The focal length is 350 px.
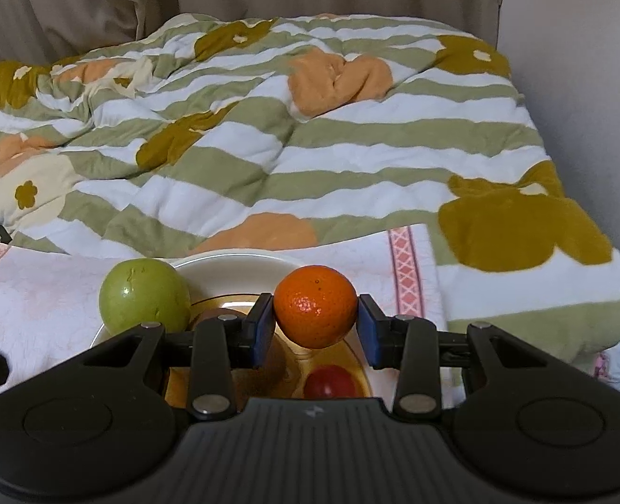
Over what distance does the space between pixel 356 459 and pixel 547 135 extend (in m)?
0.952

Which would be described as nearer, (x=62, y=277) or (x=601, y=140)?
(x=62, y=277)

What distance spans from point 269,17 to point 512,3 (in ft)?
2.697

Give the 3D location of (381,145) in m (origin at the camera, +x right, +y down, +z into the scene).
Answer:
(0.123, -0.179, 0.571)

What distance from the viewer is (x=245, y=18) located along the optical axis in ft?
3.432

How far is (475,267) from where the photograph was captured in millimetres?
349

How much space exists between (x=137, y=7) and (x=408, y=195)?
108.2cm

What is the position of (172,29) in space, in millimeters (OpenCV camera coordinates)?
(-444, -698, 893)

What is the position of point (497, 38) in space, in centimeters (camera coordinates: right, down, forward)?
(61.5, -67.7, 86.6)

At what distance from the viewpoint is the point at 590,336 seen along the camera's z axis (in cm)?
28.7

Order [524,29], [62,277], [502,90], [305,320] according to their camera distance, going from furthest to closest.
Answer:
[524,29], [502,90], [62,277], [305,320]

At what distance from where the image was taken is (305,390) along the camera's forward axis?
17.9cm

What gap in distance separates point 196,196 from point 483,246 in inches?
15.39

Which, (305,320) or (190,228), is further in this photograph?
(190,228)

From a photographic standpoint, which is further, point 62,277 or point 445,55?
point 445,55

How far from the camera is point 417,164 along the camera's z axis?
1.726ft

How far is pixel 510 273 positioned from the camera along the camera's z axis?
327 mm

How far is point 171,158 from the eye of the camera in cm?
58.1

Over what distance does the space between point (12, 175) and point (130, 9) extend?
72.3cm

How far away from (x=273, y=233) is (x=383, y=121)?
0.318m

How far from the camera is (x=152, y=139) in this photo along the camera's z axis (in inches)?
24.15

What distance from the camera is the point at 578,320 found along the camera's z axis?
0.288 meters

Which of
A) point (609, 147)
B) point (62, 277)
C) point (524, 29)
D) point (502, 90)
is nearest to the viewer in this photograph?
point (62, 277)
